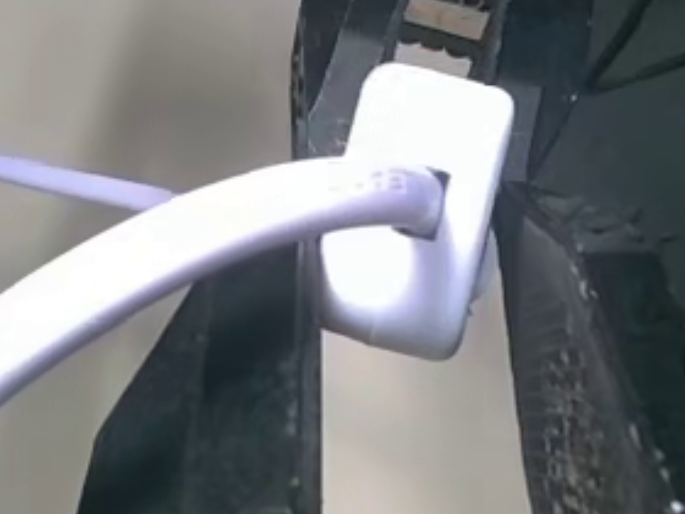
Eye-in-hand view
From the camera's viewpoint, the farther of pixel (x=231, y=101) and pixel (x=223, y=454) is pixel (x=231, y=101).
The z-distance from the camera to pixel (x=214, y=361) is 7.0 cm.
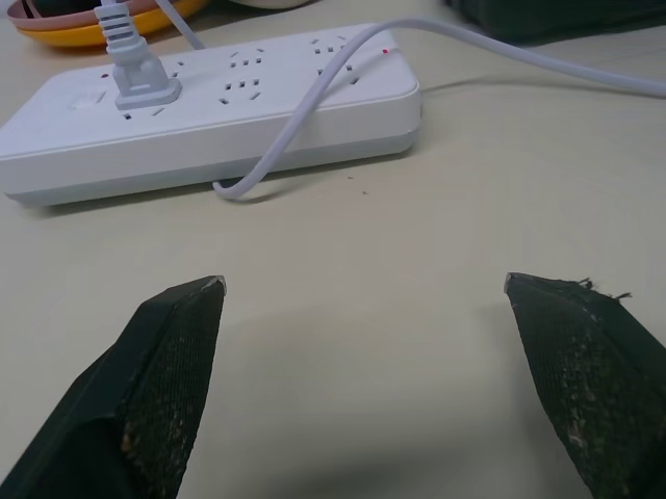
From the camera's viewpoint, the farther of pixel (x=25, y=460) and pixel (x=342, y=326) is pixel (x=342, y=326).
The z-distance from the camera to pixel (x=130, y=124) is 17.6 cm.
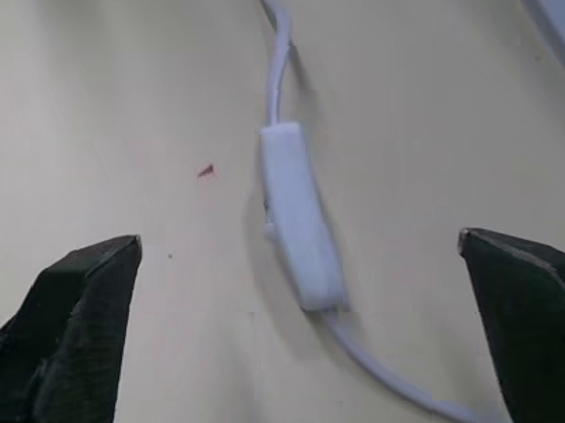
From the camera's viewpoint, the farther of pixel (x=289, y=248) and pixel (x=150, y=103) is pixel (x=150, y=103).
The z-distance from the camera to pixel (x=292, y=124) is 19.9 cm.
